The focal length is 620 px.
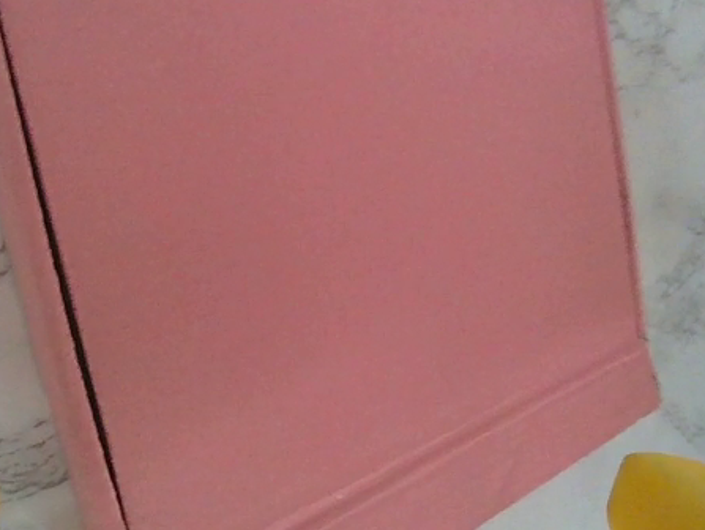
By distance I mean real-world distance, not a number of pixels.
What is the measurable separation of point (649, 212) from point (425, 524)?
202 millimetres

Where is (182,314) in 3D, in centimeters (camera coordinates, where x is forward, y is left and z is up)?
(12.4, 3.5, -1.0)

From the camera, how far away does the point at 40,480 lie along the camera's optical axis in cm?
12.9

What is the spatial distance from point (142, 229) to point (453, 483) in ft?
0.359

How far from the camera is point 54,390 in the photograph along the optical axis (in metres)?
0.114

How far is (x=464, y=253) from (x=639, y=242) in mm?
153

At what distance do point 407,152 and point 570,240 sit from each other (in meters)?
0.074

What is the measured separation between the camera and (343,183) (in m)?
0.152

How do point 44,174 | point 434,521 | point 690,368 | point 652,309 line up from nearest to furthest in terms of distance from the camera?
1. point 44,174
2. point 434,521
3. point 652,309
4. point 690,368

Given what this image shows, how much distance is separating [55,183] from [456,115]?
0.360 ft

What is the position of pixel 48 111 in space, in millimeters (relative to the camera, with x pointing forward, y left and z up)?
(109, 55, 28)

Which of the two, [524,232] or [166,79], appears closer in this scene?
[166,79]

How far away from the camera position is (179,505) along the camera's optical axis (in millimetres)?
121

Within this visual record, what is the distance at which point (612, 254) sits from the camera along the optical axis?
0.734 feet

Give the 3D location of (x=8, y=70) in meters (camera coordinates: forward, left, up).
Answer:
(0.105, 0.061, 0.035)

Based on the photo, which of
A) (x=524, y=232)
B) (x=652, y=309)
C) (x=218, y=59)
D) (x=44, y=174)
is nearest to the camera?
(x=44, y=174)

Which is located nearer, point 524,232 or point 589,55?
point 524,232

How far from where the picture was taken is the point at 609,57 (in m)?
0.225

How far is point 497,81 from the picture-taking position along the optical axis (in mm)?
187

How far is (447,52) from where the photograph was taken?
0.572 feet

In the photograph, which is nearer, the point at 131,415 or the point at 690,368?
the point at 131,415

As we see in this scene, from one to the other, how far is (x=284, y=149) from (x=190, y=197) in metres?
0.027

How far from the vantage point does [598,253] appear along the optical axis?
21.8 cm
